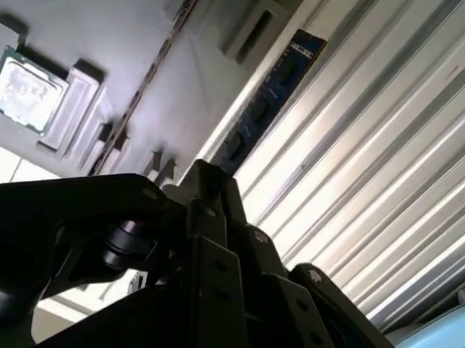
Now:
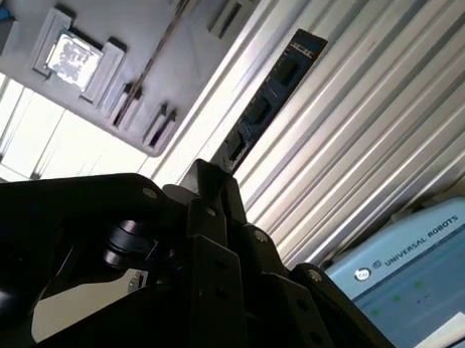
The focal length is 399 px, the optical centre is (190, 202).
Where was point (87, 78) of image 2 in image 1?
[47, 118]
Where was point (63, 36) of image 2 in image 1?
[9, 60]
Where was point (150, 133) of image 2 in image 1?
hidden
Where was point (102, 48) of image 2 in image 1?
[66, 77]
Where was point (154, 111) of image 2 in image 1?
[145, 159]
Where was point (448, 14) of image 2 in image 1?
out of view
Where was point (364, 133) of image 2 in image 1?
[431, 186]
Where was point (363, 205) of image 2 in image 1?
[421, 275]
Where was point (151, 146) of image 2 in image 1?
hidden
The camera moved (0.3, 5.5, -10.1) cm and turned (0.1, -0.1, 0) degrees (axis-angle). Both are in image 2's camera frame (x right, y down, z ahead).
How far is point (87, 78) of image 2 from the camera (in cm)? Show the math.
Same point in image 1: (47, 118)
Lens distortion: small
Without the rotation = (47, 118) rotated by (-0.1, 0.1, 0) degrees = (48, 119)
Parallax in y = 119 - 78 = 41 px
Pixels from centre = 119 - 202 = -83 px
Depth = (focal length * move down - pixels from centre * move ahead) / parallax = (399 * 5.5 - (-83) * (-10.1)) / 41 = (2194.5 - 838.3) / 41 = 1356.2 / 41 = 33.1 cm
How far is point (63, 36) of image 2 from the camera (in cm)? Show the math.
Same point in image 1: (9, 60)
Lens distortion: small
Without the rotation = (9, 60) rotated by (-0.1, 0.1, 0) degrees = (10, 61)
Parallax in x = 10 - 63 = -53 px
Pixels from centre = 10 - 190 = -180 px
Depth = (focal length * move right - pixels from centre * move ahead) / parallax = (399 * 0.3 - (-180) * (-10.1)) / (-53) = (119.7 - 1818) / (-53) = -1698.3 / (-53) = 32.0 cm
